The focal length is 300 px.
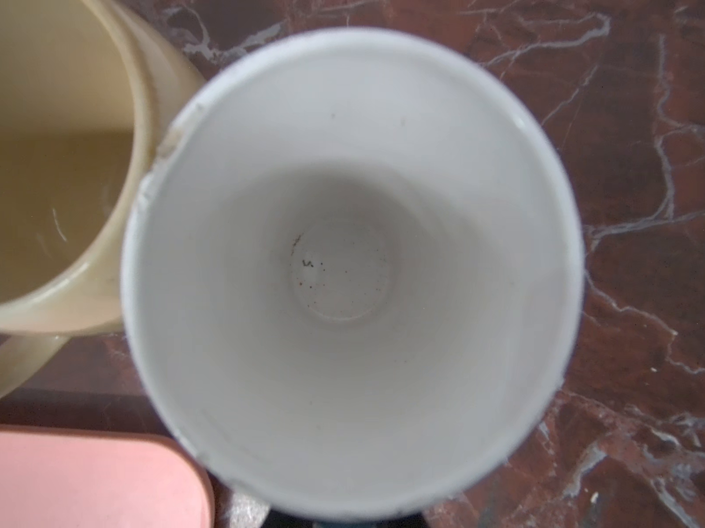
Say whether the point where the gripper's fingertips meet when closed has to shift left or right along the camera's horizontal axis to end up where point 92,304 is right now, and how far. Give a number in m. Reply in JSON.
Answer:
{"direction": "left", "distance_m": 0.062}

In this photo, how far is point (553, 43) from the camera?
16.9 cm

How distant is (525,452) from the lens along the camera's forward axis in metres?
0.16

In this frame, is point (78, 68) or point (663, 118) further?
point (663, 118)

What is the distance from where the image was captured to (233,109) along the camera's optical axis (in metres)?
0.05

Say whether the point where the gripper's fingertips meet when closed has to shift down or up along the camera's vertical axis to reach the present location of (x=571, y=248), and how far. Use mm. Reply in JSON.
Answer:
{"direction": "up", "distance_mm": 54}

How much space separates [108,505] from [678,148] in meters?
0.35

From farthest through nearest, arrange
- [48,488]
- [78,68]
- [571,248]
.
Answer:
[48,488] → [78,68] → [571,248]

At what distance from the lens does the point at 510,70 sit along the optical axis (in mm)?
167

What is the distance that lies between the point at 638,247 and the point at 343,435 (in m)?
0.19

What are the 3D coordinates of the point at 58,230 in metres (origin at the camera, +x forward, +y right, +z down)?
(0.115, -0.119, -0.013)

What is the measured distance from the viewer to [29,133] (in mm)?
104

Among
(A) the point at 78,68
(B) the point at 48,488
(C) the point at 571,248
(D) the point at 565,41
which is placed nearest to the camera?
(C) the point at 571,248

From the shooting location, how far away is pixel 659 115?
17.1 centimetres

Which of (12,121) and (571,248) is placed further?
(12,121)

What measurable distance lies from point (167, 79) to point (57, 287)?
0.176 ft

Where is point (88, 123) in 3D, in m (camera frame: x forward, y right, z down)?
(0.120, -0.111, -0.055)

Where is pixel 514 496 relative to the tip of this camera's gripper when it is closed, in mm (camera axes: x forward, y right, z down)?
(64, 89, 63)

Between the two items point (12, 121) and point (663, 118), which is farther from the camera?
point (663, 118)

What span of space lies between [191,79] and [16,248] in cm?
8.4

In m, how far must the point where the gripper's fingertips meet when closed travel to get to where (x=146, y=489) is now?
0.12

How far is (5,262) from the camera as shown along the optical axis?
9.1 centimetres

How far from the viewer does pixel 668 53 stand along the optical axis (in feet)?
0.57

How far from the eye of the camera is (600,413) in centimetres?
16.3

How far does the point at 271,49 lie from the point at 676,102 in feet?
0.76

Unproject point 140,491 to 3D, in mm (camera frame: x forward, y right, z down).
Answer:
(143, -106, 107)

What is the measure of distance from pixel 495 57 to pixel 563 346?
17.0cm
